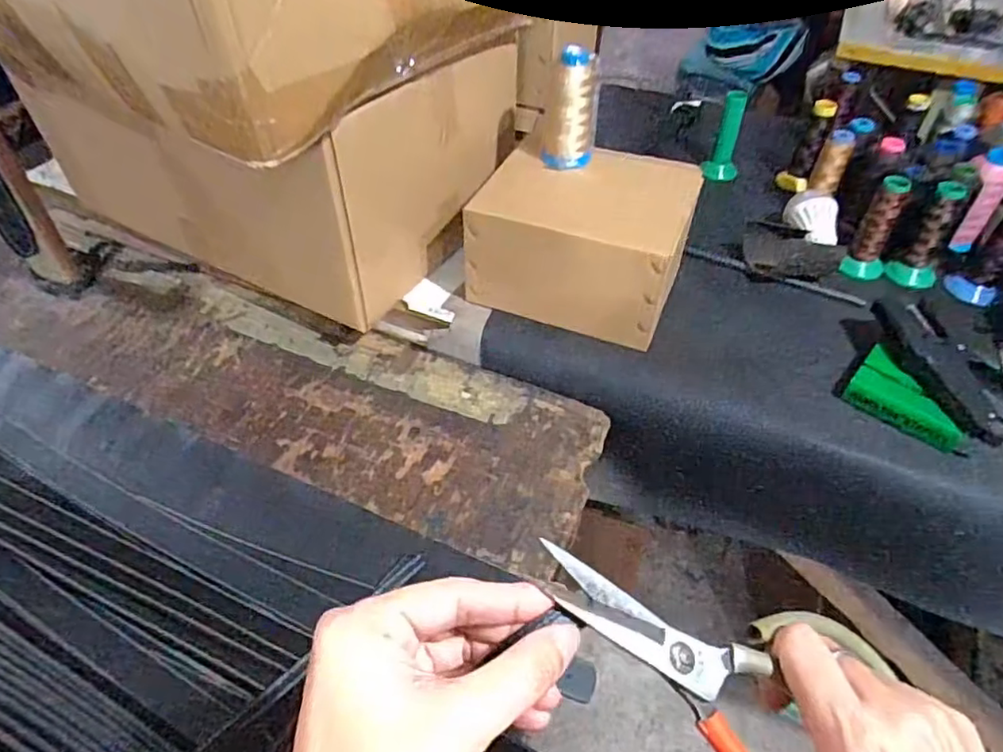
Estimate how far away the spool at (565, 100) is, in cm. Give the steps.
Edges: (574, 44), (564, 170)
Actual size ≈ 14.8 cm
Size in the image = √((574 − 564)² + (170 − 44)²) = 126 px
Focal length ≈ 620 px
Distance = focal length × actual size / size in the image = 620 × 14.8 / 126 = 72.8 cm
